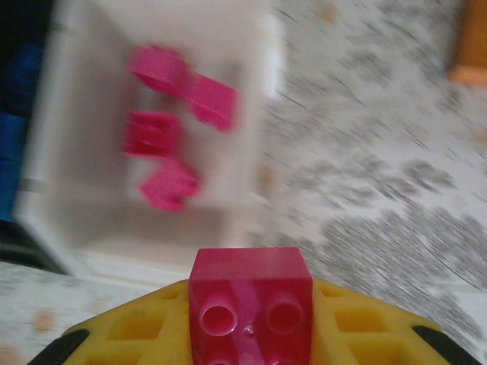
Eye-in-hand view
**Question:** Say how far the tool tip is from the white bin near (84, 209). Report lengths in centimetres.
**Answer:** 14.1 cm, roughly.

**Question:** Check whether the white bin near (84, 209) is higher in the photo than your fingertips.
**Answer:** Yes.

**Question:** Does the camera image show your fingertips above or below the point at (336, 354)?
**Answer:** The fingertips appear above the point at (336, 354) in the camera image.

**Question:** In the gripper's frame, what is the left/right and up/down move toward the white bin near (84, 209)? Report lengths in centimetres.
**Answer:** Shift 10.3 cm to the left and 2.3 cm down.

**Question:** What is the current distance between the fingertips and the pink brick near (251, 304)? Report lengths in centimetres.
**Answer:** Estimated at 2.2 cm.

